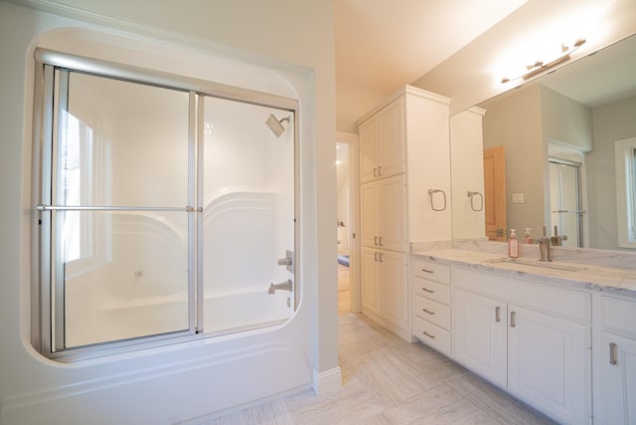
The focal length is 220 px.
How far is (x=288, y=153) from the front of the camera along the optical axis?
177 cm

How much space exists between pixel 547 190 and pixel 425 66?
1.78 m

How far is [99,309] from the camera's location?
5.26 feet

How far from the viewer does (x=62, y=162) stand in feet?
4.02

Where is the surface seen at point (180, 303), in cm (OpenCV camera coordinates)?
(-100, 66, 160)

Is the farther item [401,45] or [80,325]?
[401,45]

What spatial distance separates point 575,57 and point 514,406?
2335 mm

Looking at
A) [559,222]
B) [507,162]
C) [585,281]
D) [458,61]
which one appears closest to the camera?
[585,281]

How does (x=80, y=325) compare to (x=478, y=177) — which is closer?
(x=80, y=325)

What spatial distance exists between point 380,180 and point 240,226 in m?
1.60

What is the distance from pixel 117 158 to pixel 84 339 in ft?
4.33

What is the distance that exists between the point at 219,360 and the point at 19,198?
1.24 meters

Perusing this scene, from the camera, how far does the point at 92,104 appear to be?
152 cm

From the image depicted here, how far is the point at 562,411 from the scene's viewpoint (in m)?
1.13

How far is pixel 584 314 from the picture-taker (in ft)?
3.51

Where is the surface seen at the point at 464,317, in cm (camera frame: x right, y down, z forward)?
(107, 76, 160)

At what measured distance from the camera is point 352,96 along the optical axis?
2.79 m

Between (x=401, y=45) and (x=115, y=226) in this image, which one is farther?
(x=401, y=45)

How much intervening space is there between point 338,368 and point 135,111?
252 centimetres

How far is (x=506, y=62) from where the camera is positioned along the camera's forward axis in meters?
1.92

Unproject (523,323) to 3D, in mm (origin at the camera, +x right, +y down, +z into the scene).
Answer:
(1195, 648, 1284)

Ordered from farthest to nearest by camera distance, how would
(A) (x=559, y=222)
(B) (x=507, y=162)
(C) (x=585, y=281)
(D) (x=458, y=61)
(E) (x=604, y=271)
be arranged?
(D) (x=458, y=61) → (B) (x=507, y=162) → (A) (x=559, y=222) → (E) (x=604, y=271) → (C) (x=585, y=281)

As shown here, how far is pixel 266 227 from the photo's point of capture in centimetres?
233
